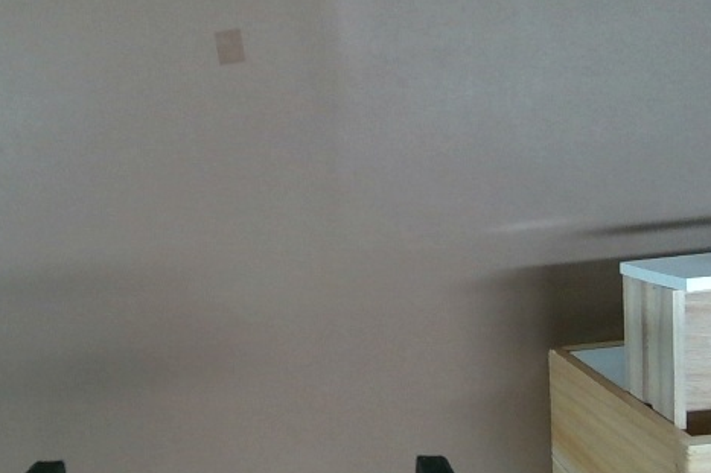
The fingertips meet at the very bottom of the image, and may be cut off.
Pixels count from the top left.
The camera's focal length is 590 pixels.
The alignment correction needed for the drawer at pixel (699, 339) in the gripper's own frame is 329 mm right and 34 mm down.
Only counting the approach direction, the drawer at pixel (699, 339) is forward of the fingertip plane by 282 mm.
